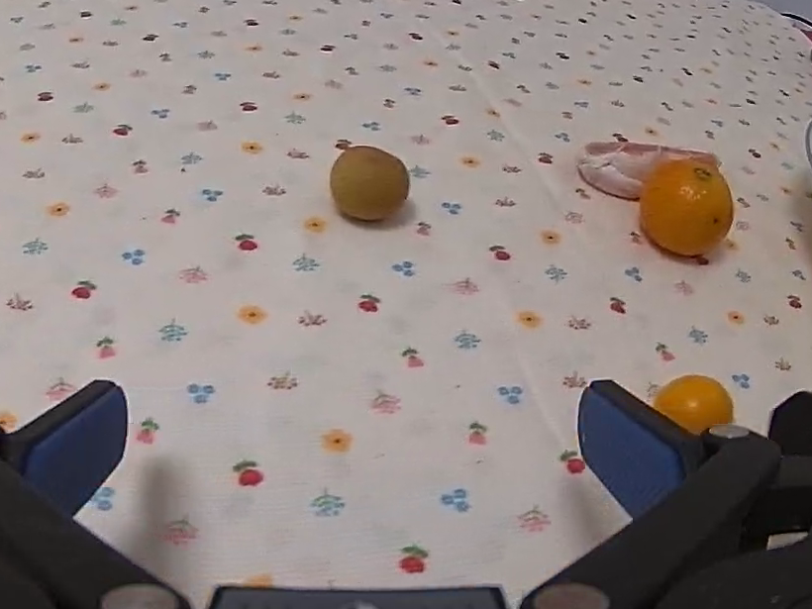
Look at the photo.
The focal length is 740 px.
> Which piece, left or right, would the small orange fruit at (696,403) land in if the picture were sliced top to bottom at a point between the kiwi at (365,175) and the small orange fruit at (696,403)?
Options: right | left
right
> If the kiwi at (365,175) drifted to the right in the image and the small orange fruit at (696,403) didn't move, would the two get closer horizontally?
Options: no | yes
yes
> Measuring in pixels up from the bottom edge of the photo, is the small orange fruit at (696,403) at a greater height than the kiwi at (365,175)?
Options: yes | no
no
